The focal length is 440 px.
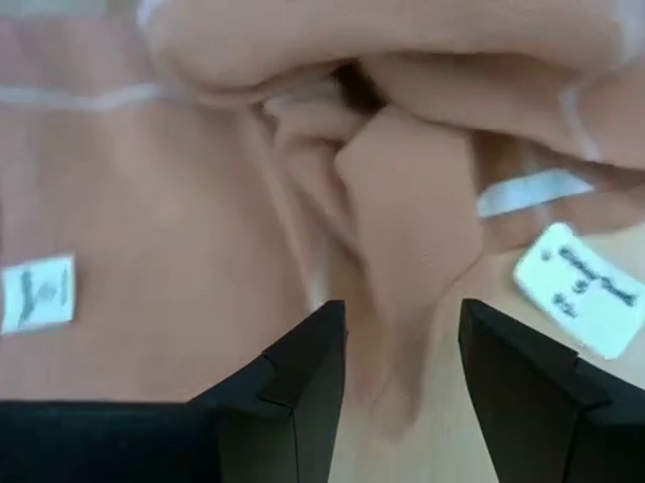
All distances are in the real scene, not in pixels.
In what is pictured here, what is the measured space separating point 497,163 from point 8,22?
272 millimetres

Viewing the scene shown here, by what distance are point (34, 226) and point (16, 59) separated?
10.4cm

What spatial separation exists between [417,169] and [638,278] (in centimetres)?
10.6

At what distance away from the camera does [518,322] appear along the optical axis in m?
0.086

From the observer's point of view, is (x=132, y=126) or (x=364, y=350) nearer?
(x=364, y=350)

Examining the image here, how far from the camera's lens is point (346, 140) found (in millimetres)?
179

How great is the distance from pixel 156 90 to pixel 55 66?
0.058 metres

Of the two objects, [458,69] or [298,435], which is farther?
[458,69]

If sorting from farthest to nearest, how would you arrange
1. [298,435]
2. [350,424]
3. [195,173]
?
[195,173] > [350,424] > [298,435]

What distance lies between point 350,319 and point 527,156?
11.1cm

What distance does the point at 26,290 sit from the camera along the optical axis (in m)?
0.186

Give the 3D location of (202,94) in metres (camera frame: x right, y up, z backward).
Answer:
(-0.050, 0.062, -0.187)

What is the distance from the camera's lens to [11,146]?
0.707 ft

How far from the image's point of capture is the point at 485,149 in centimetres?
19.4

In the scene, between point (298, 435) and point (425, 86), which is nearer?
point (298, 435)

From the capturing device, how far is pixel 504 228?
7.24 inches

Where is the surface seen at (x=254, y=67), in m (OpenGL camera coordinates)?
(-0.026, 0.066, -0.168)

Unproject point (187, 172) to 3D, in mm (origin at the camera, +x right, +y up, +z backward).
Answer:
(-62, 32, -204)

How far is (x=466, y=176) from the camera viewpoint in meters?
0.161

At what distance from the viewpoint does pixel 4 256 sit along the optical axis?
19.2cm

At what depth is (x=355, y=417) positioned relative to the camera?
15.8 centimetres

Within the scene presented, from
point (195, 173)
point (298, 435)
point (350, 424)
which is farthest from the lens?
point (195, 173)

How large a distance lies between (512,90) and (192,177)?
142mm
